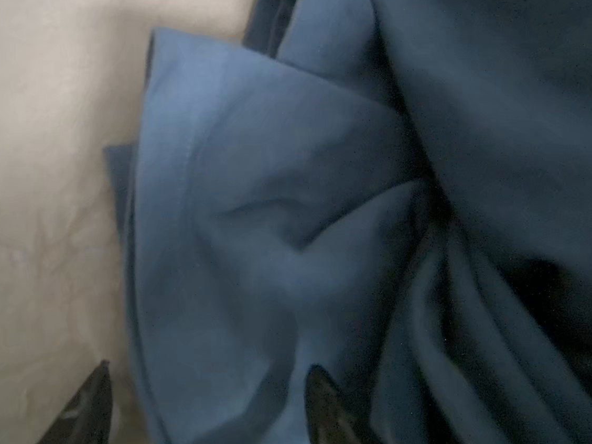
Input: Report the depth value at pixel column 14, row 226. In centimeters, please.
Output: 7.9 centimeters
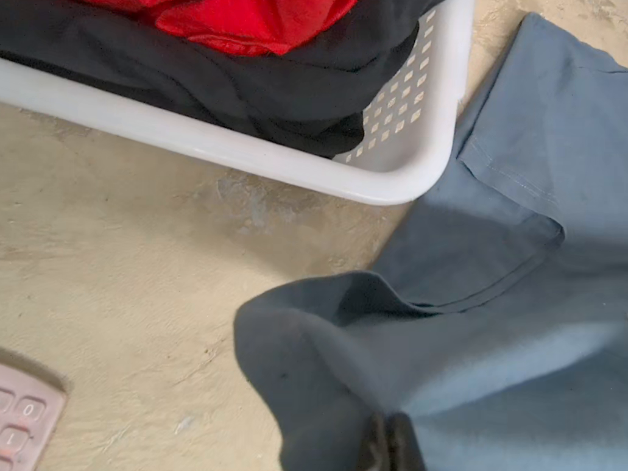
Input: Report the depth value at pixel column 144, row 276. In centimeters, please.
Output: 25.0 centimeters
